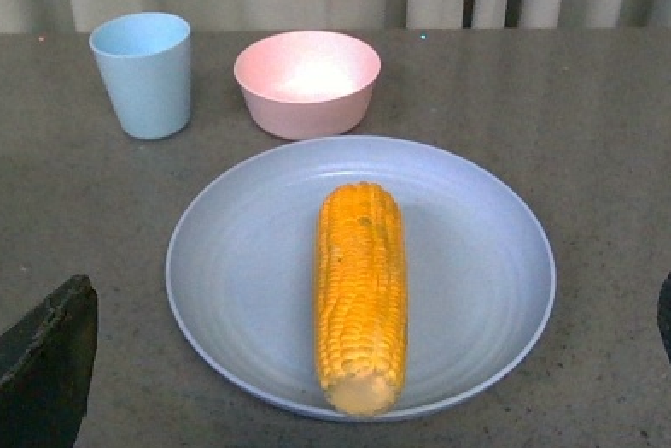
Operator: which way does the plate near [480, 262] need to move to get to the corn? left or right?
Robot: left
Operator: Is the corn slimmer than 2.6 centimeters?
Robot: no
